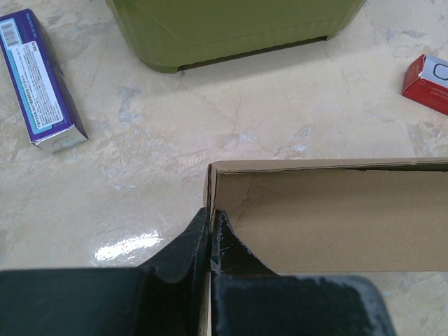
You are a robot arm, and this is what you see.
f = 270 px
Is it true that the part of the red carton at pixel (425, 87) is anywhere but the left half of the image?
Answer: yes
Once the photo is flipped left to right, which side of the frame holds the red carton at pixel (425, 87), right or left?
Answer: left
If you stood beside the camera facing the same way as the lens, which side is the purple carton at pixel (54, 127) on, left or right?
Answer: left
